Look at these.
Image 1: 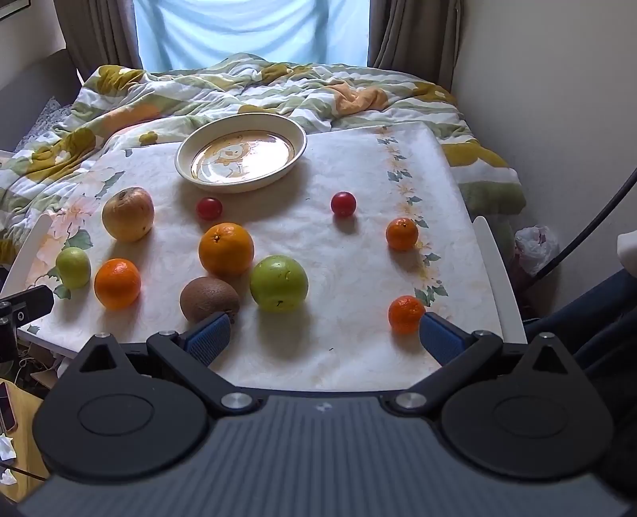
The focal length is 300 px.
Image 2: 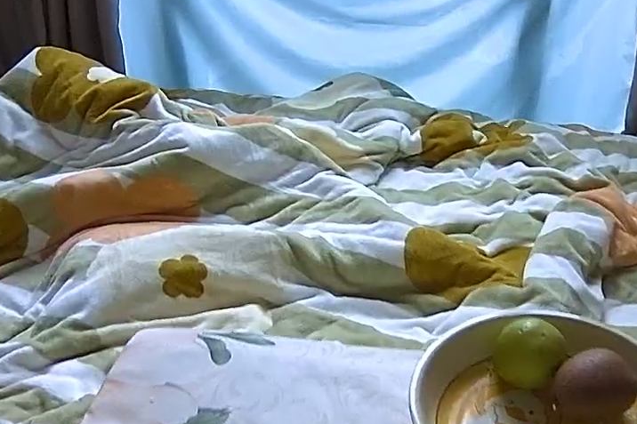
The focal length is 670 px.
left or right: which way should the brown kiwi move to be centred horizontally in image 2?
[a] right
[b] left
[b]
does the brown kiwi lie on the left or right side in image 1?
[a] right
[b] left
[b]
